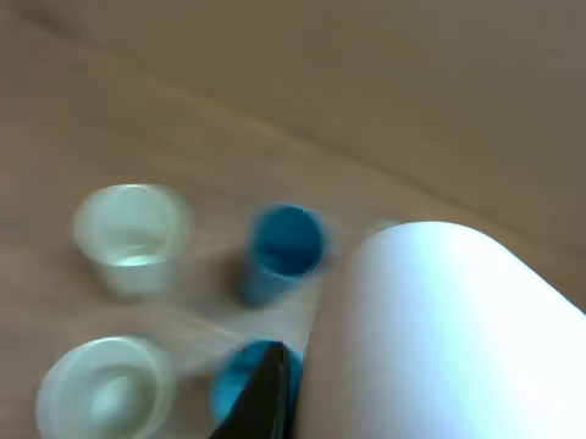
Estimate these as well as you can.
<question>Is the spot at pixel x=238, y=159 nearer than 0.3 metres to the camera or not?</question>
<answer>No</answer>
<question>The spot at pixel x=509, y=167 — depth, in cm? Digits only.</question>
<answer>66.2</answer>
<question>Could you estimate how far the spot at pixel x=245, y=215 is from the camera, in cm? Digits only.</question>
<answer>62.6</answer>
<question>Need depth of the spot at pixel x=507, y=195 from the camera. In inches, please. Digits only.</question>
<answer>28.1</answer>
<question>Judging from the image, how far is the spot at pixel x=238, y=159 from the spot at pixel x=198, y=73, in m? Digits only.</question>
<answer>0.167</answer>
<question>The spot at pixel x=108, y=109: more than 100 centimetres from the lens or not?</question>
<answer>No</answer>
